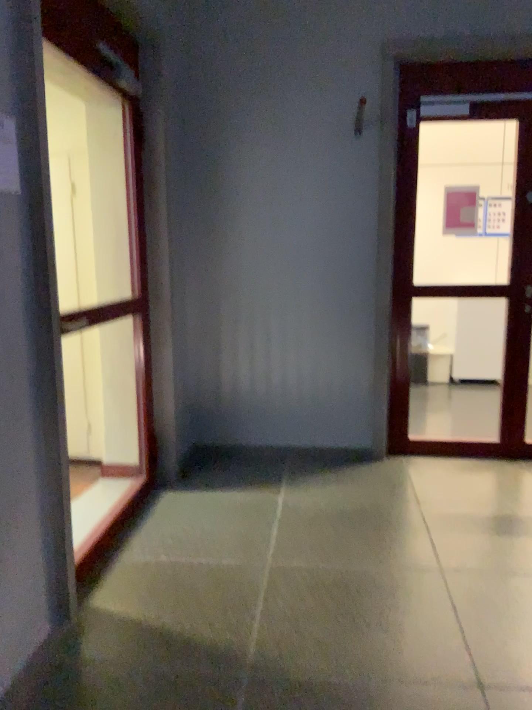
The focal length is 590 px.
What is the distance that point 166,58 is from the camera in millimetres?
3482

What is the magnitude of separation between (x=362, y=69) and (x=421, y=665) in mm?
3048

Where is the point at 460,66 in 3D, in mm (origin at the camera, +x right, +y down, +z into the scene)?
(1132, -1626, 3443)

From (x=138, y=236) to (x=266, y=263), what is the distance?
0.85m

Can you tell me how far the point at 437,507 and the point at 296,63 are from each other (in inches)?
103

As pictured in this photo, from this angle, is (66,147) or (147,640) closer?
(147,640)

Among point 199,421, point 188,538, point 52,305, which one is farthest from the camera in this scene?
point 199,421

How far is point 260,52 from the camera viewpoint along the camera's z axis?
11.4 feet

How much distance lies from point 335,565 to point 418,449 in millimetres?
1543

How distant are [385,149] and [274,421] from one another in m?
1.81

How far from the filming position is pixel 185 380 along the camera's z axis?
12.8 feet

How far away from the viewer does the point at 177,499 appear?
3.15 metres

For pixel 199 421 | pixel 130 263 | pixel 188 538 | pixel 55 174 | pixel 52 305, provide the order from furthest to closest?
pixel 199 421
pixel 55 174
pixel 130 263
pixel 188 538
pixel 52 305

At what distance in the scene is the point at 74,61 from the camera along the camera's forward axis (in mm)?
2340

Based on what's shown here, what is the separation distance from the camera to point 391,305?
3.70 m

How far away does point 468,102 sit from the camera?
3.48 meters

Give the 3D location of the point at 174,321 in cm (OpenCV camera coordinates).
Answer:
(-58, -16, 381)

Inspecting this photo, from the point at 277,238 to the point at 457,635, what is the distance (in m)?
2.39

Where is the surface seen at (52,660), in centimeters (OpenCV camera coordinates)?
(-68, 100, 191)

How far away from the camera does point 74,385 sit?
11.9 ft

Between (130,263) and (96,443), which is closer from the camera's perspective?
(130,263)

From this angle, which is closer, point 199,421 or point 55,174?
point 55,174

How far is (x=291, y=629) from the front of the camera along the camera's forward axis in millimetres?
2076
